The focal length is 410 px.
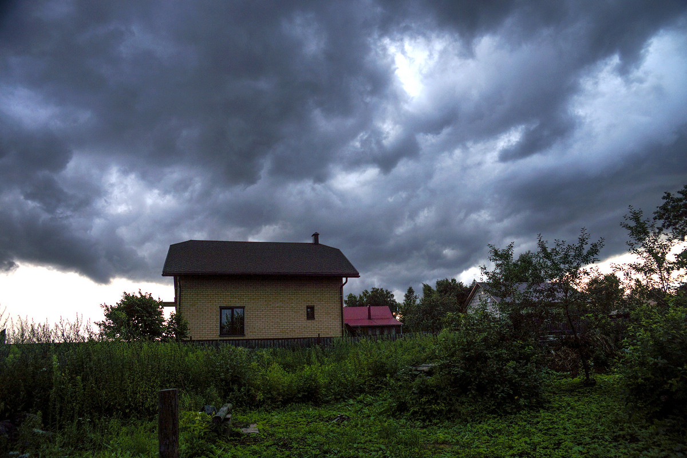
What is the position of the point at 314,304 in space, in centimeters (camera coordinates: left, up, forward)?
(133, -347, 1888)

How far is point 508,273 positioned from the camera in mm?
13133

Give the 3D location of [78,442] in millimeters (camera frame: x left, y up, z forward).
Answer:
(3533, -2853, 5469)

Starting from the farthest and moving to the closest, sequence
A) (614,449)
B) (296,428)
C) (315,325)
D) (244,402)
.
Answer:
(315,325)
(244,402)
(296,428)
(614,449)

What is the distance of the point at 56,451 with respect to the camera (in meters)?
4.78

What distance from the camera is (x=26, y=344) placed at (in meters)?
7.09

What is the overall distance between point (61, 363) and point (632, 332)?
918 cm

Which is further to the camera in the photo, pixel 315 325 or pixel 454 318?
pixel 315 325

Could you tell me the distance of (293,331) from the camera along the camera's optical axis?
18.4 m

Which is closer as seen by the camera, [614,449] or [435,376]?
[614,449]

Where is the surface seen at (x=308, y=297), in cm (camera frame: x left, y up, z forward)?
(160, -315, 1888)

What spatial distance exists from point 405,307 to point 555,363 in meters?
40.2

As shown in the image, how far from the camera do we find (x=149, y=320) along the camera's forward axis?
13.8m

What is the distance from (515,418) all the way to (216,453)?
452 centimetres

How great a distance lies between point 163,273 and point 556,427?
1504 cm

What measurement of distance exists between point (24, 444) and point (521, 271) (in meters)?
11.6

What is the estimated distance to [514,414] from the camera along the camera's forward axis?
22.0ft

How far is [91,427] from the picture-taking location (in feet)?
19.2

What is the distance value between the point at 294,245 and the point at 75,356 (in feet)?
50.4

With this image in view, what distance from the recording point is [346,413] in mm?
7922

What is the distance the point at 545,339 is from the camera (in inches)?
434

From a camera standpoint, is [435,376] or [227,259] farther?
[227,259]

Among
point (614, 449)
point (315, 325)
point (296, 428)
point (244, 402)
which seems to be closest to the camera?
point (614, 449)
